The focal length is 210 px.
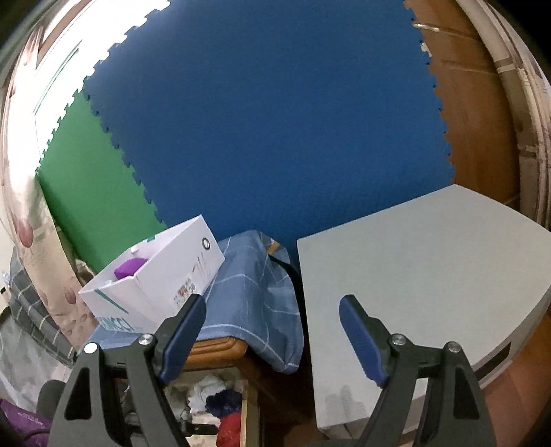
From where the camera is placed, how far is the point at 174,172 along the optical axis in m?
0.56

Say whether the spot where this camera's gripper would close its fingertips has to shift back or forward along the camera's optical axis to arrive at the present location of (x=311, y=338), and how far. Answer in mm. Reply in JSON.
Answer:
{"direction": "forward", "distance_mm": 102}

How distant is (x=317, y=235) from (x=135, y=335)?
435 mm

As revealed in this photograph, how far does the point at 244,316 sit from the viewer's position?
0.28 m

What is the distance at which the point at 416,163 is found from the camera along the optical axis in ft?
1.61

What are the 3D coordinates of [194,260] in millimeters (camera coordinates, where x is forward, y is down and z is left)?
(368, 42, 141)

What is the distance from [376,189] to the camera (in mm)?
541

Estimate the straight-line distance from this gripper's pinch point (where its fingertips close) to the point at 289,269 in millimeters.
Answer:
462

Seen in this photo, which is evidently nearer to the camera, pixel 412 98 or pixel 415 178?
pixel 412 98

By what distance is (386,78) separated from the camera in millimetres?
381

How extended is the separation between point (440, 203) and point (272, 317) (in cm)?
44.1

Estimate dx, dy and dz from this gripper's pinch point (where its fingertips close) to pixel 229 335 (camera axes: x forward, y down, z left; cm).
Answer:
(11.7, 8.8, 5.5)

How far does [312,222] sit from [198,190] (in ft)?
1.13

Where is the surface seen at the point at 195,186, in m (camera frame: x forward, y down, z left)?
(0.574, -0.149, 0.221)

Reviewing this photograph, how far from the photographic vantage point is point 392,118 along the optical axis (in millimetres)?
441

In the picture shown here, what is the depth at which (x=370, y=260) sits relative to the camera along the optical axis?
0.32 m

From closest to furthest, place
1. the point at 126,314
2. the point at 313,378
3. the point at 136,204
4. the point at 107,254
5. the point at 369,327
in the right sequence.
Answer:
the point at 369,327
the point at 313,378
the point at 126,314
the point at 136,204
the point at 107,254

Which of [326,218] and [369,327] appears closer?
[369,327]

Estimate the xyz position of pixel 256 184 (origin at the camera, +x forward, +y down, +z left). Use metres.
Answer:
(0.563, -0.145, 0.042)

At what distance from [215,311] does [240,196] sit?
0.36 metres

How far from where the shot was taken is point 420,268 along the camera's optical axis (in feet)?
0.80

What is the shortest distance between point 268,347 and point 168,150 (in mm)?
562

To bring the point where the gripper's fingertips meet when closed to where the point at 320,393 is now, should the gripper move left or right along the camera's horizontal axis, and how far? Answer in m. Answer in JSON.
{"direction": "right", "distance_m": 0.047}

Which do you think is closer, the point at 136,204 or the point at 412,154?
the point at 412,154

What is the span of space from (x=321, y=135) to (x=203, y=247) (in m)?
0.40

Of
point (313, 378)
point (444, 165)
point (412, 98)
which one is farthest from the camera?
point (444, 165)

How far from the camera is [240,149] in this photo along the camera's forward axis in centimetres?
52.3
